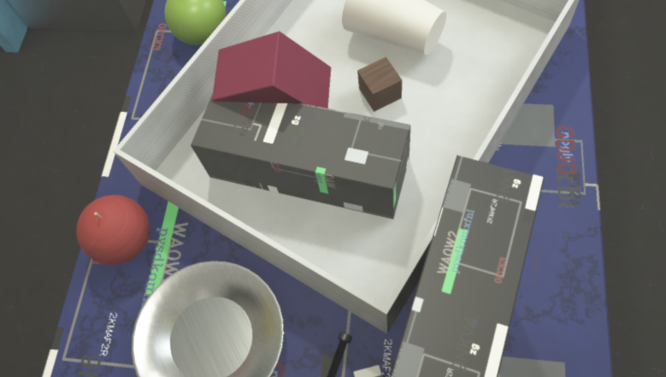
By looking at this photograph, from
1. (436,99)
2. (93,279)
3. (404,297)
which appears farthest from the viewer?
(436,99)

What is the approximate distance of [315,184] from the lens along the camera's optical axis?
1.936ft

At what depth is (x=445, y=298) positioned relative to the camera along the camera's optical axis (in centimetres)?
37.9

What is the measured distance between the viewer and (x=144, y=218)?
23.69 inches

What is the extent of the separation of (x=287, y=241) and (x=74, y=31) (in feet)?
5.539

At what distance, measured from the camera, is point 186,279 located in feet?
1.956

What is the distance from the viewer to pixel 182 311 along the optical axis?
59.4 cm

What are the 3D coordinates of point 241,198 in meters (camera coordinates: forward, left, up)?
(0.640, 0.094, -0.010)

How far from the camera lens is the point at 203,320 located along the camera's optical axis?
58.9cm

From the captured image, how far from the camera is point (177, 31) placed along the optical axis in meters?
0.694

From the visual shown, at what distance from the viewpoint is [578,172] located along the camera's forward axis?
2.045 feet

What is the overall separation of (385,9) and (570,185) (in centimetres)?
25.8

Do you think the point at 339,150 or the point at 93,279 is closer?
the point at 339,150

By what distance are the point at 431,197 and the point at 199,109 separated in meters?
0.267

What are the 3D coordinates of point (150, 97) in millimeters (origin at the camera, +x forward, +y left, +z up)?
(708, 208, 104)

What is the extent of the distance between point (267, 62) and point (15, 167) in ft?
4.920

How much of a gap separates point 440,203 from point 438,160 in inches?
1.87

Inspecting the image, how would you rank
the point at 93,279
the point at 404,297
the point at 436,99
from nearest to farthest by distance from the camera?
1. the point at 404,297
2. the point at 93,279
3. the point at 436,99

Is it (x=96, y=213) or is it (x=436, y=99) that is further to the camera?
(x=436, y=99)

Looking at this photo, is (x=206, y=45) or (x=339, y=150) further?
(x=206, y=45)

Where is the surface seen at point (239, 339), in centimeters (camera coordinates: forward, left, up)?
(57.8, 8.6, -14.0)

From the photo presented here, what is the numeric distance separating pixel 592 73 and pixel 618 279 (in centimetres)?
59.6

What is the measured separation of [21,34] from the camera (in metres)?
1.993
